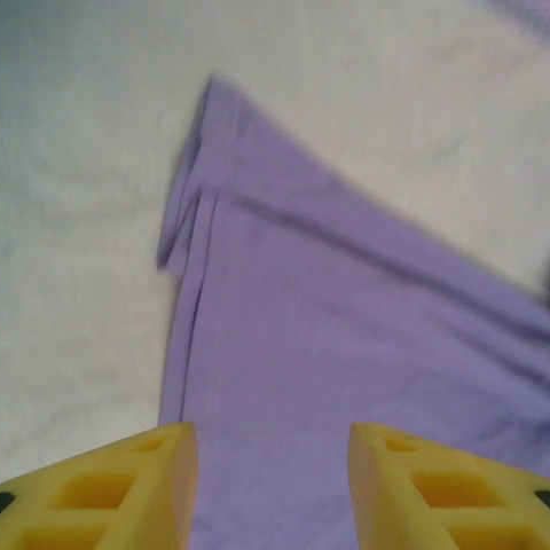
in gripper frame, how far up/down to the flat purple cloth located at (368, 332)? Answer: 10.2cm down
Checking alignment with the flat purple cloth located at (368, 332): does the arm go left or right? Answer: Right
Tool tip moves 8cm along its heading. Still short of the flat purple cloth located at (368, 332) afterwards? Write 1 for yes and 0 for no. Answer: 1
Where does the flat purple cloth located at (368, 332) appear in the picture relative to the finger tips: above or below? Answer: Above
